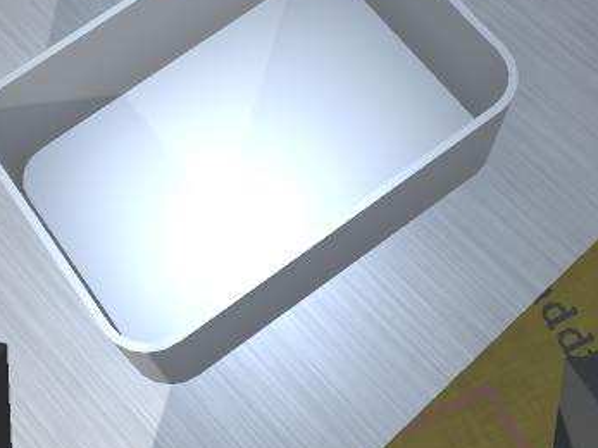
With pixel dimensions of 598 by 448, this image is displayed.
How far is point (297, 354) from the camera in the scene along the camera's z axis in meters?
0.457

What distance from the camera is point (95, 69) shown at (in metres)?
0.466

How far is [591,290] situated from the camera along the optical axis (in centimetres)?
46.9

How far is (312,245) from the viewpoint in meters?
0.400

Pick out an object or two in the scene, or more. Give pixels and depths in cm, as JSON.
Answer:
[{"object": "bin", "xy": [247, 128], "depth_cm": 49.4}]

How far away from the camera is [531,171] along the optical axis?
0.487 m

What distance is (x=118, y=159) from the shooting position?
19.26 inches

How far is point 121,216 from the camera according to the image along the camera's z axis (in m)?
0.479
